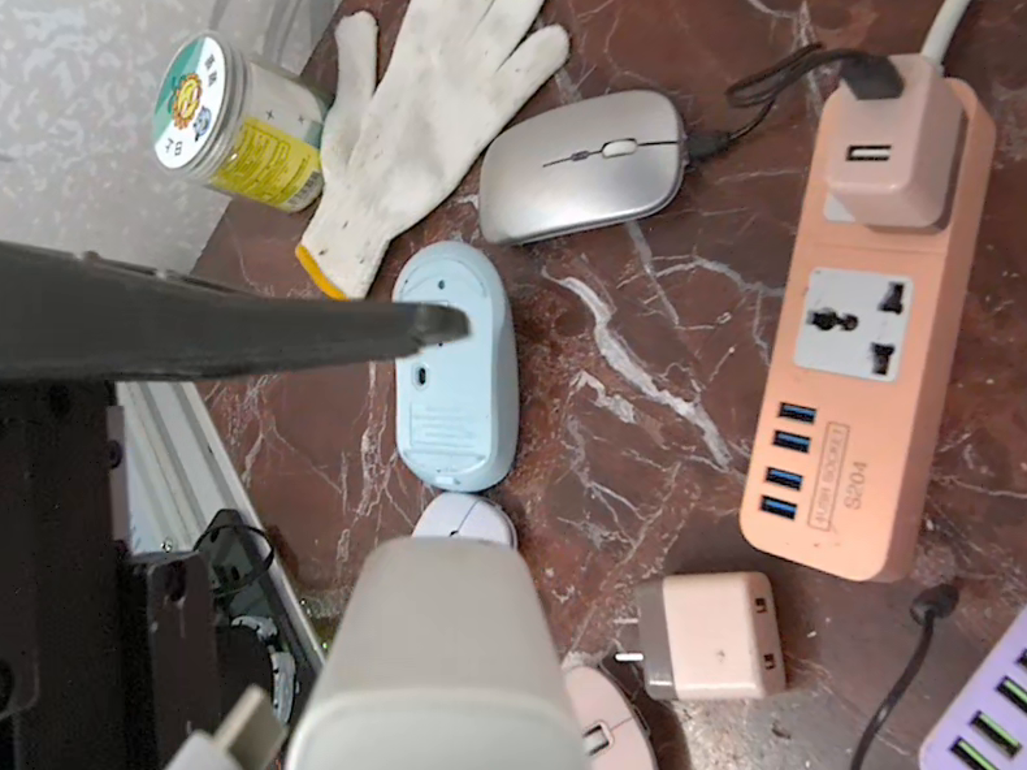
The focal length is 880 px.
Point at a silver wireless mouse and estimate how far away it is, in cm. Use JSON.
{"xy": [579, 169], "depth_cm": 39.5}
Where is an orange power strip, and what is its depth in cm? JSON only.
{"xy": [865, 344], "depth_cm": 29.6}
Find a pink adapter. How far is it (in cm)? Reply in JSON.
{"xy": [893, 139], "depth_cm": 25.8}
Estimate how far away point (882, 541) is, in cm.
28.2
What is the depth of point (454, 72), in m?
0.487
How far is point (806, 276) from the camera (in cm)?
31.4
